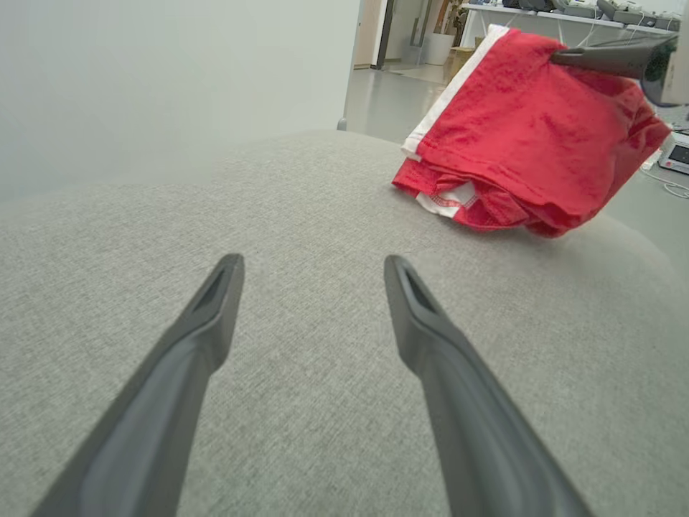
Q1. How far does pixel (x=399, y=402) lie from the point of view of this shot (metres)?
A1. Approx. 0.152 m.

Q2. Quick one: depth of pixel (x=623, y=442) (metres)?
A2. Approx. 0.169 m.

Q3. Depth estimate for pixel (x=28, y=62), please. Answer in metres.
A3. Approx. 0.397 m.

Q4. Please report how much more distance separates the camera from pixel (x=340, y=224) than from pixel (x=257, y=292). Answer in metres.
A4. Approx. 0.080 m.

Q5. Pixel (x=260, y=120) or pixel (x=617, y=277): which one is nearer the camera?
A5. Pixel (x=617, y=277).

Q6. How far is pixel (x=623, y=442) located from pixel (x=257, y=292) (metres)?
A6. Approx. 0.185 m.

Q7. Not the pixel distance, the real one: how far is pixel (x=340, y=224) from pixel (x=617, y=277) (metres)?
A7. Approx. 0.221 m.

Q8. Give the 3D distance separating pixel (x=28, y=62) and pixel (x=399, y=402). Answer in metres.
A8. Approx. 0.600 m.

